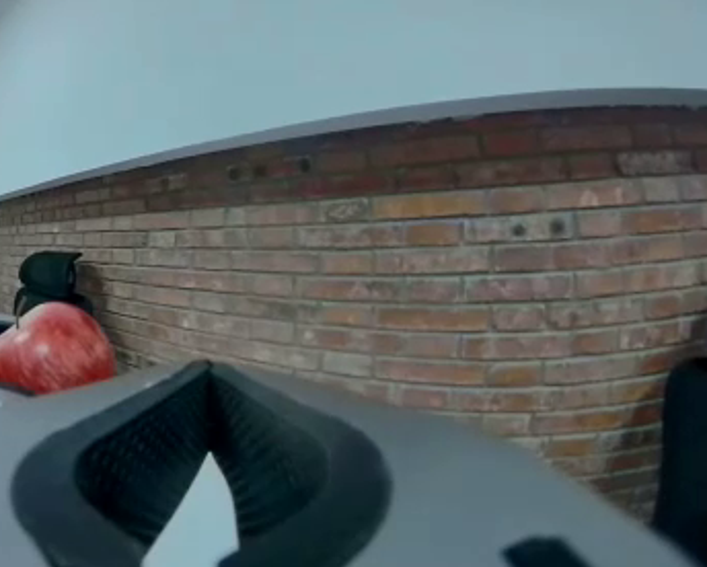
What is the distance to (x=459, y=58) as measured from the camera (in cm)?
47.3

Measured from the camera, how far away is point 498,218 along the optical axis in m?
0.641

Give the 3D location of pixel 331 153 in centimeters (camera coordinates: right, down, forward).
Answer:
(-3.6, -28.5, 66.0)

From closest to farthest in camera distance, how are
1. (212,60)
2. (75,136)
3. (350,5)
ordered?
(350,5) < (212,60) < (75,136)

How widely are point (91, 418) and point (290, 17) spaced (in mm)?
703

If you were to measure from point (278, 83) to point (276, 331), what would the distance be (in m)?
0.554

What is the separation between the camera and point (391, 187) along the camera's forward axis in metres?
0.657

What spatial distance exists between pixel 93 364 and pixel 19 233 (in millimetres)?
1565

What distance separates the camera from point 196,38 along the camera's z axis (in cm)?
50.0

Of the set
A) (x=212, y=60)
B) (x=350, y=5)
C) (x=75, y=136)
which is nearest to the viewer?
(x=350, y=5)

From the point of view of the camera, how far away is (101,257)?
797mm

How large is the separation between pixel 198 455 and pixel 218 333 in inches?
28.67

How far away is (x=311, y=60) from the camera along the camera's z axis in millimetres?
495

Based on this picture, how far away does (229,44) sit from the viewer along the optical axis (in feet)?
1.635

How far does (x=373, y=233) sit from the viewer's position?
0.677 m

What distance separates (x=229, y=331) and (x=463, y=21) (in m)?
0.840

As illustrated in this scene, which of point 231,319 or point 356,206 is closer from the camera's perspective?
point 356,206

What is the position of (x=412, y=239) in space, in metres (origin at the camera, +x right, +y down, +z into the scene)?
(0.122, -0.088, 0.669)

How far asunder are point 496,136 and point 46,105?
1.343m

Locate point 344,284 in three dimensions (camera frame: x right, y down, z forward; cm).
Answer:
(-1.9, 0.3, 70.1)

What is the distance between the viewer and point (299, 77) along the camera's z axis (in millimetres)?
504
